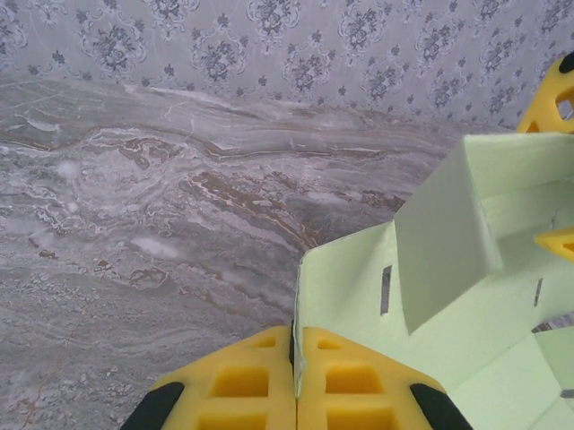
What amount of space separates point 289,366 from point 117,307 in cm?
17.1

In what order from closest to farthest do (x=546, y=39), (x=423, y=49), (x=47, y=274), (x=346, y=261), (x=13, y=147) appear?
1. (x=346, y=261)
2. (x=47, y=274)
3. (x=13, y=147)
4. (x=423, y=49)
5. (x=546, y=39)

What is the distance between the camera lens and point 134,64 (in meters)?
0.407

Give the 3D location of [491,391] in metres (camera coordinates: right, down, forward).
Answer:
(0.116, 0.103, 0.202)

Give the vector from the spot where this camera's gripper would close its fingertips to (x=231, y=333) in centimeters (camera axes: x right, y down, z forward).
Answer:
(-3.7, 3.5, 11.6)

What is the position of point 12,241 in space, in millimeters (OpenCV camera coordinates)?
(-177, 16, 221)

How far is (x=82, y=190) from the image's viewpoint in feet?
0.875

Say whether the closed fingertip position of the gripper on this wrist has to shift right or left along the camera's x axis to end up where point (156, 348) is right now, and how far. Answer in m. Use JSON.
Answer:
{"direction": "left", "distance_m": 0.075}

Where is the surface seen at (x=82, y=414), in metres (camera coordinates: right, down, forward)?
(-0.098, 0.093, 0.162)

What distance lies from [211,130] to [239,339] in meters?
0.238

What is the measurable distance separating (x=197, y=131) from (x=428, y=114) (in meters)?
0.369

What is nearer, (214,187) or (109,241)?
(109,241)

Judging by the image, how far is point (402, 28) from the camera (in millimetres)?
455

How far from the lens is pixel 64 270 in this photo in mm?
214

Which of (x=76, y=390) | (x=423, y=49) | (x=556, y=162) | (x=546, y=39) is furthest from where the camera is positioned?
(x=546, y=39)

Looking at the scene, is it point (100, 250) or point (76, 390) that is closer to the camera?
point (76, 390)

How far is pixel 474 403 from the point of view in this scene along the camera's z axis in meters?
0.194

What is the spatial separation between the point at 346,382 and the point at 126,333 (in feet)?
0.538

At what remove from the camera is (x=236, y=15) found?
0.398 m

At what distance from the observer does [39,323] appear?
18.7cm

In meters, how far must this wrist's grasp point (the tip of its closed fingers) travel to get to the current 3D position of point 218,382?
0.031

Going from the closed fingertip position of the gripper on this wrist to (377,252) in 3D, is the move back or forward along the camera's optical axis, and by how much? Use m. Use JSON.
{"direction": "forward", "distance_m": 0.026}

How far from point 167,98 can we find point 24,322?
286 millimetres

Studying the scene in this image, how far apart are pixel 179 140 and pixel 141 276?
0.166 meters

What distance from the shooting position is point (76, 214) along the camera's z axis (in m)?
0.248

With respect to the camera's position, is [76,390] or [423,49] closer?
[76,390]

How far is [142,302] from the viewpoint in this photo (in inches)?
8.27
